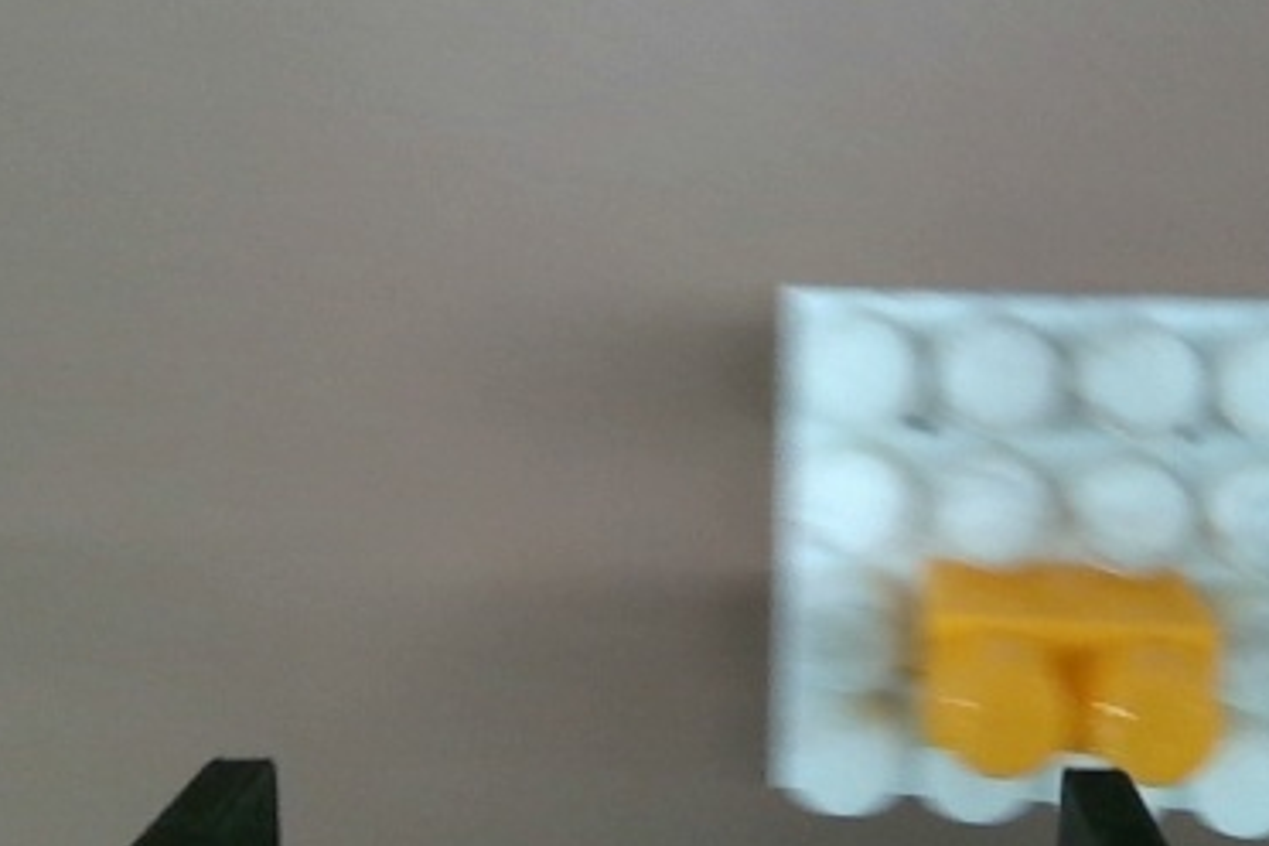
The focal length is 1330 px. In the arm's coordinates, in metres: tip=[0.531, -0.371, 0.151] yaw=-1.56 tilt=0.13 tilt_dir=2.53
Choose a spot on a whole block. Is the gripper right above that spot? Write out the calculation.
Whole block: at (1062, 663)
Going straight down, the gripper lands at: (765, 421)
Error right in the picture ≈ 0.066 m
Error up in the picture ≈ -0.040 m
Picture right, in the arm's axes = (cos(yaw), sin(yaw)) = (cos(-1.56), sin(-1.56)) = (0.011, -1.000)
Picture up, in the arm's axes = (-sin(yaw), cos(yaw)) = (1.000, 0.011)
Move = error right × picture right + error up × picture up = 0.066 × (0.011, -1.000) + (-0.040) × (1.000, 0.011) = (-0.039, -0.066) m
New position = tip + move = (0.531, -0.371) + (-0.039, -0.066) = (0.492, -0.437) m
Distance to move = √((-0.039)² + (-0.066)²) = 0.077 m
Lined up (within 0.02 m)? 0.077 ≥ 0.02, so no
